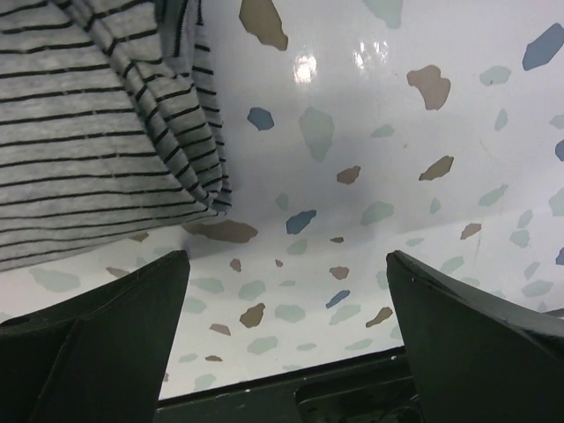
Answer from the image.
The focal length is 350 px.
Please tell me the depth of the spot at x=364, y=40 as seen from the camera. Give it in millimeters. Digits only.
111

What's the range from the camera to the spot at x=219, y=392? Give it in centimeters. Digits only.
22.7

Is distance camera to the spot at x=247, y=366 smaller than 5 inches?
No.

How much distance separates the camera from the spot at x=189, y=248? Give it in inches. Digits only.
6.0

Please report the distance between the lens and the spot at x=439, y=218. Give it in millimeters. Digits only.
162

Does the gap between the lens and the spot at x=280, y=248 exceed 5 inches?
Yes.

